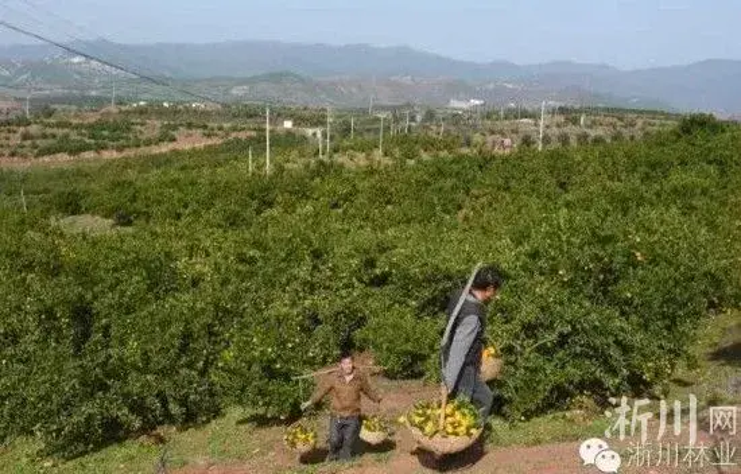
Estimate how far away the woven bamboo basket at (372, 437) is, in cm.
961.7
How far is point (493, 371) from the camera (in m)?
9.00
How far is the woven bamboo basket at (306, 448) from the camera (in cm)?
1003.5
